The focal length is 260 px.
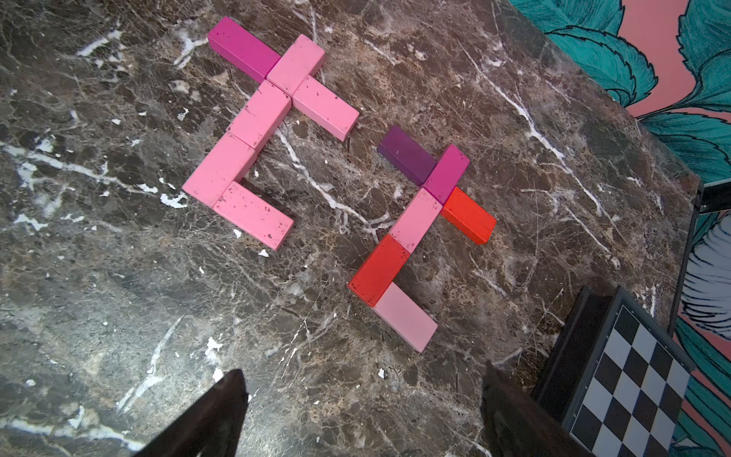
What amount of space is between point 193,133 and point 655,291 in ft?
1.903

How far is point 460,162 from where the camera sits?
281 mm

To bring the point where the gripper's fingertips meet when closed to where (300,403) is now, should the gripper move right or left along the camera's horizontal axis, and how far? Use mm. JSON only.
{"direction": "left", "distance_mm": 54}

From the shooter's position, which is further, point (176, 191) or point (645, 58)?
point (645, 58)

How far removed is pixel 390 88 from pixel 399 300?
0.218 meters

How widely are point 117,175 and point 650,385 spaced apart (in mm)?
548

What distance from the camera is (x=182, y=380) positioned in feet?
0.666

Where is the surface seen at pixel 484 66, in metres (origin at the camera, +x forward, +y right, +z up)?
(0.330, 0.157, 0.202)

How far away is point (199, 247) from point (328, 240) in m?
0.111

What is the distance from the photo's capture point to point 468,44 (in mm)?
330

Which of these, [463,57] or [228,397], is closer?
[228,397]

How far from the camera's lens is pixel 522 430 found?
0.232 feet

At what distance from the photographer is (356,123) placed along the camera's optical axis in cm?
27.4

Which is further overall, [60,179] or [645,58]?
[645,58]

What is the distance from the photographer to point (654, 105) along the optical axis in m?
0.396

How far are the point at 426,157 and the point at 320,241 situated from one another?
13.9cm

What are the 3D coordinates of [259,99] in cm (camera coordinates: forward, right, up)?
(23.8, -9.5, 11.7)

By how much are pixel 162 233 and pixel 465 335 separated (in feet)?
0.972

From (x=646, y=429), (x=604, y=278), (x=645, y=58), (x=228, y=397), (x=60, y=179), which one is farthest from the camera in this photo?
(x=645, y=58)

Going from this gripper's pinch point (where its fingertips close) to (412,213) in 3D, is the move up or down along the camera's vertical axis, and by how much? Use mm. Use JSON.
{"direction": "up", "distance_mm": 71}

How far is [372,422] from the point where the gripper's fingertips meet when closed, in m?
0.174

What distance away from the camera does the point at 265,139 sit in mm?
239

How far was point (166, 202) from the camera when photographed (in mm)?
219

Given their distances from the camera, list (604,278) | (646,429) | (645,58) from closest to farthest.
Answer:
(646,429), (604,278), (645,58)

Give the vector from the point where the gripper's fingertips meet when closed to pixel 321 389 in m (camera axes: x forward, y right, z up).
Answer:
(0.131, -0.037, -0.076)

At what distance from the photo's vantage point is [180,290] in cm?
21.2

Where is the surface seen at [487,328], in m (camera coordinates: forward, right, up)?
(0.275, 0.135, -0.093)
